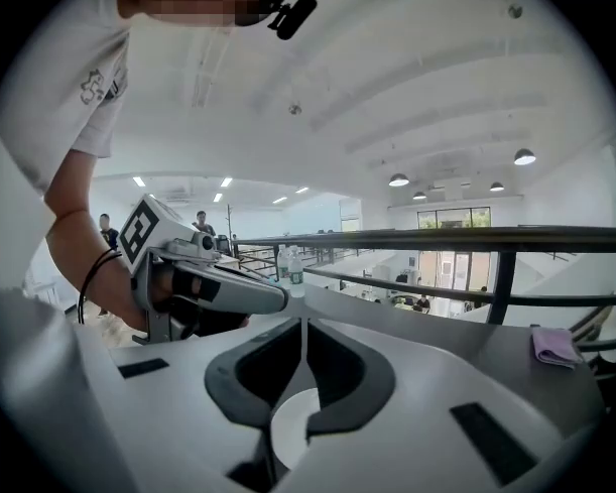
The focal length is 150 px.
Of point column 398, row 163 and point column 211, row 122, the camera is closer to point column 211, row 122.
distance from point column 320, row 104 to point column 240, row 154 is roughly 204 cm
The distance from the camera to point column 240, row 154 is 275 cm.
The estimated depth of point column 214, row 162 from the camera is 246 cm.
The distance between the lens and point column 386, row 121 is 292 cm.
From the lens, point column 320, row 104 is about 253 cm away.
